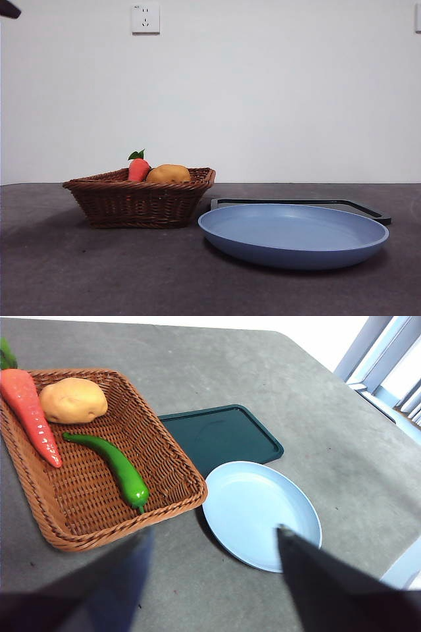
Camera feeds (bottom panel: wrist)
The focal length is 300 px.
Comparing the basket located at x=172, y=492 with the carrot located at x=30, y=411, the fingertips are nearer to the basket.
